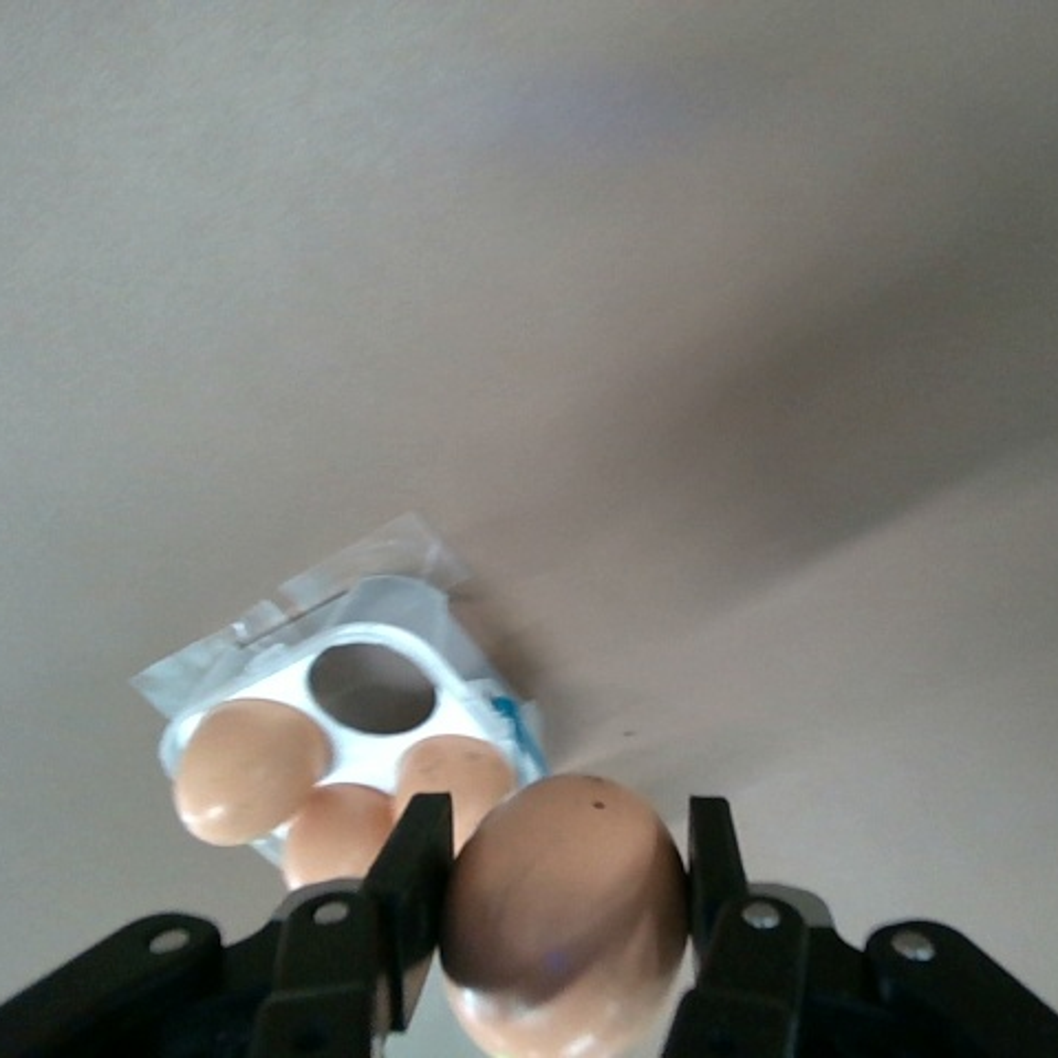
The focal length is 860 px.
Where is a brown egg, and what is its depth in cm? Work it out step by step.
Pixel: (254, 761)
Opposite edges: (195, 733), (293, 807)
Span in pixels = sqrt((293 - 195)^2 + (807 - 733)^2) = 123 px
True span: about 3.8 cm
Distance = focal length * true span / span in pixels = 860 * 3.8 / 123 = 26.6 cm
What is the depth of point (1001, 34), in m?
0.210
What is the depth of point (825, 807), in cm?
34.3
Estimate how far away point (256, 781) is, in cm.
25.7
